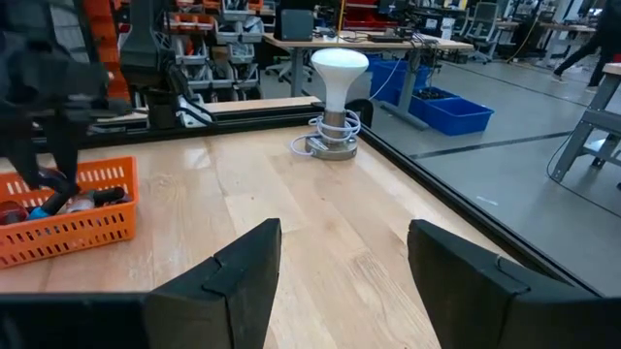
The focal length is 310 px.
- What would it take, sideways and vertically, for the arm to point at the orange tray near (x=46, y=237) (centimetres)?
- Translate 27.4 centimetres left and 11.0 centimetres down.
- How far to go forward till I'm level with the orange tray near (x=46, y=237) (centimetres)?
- Roughly 16.8 centimetres.
